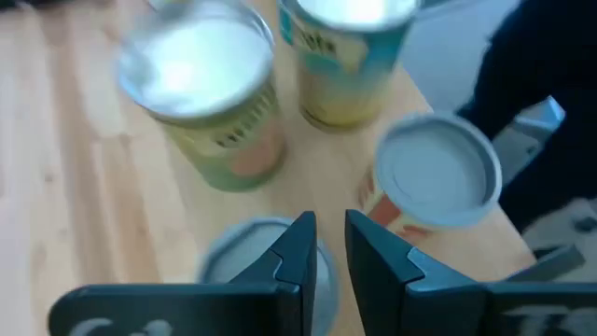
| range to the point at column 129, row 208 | 14 inches |
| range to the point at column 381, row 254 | 3 inches |
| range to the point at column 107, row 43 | 18 inches |
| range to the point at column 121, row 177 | 15 inches |
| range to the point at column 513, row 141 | 45 inches |
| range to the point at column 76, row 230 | 14 inches |
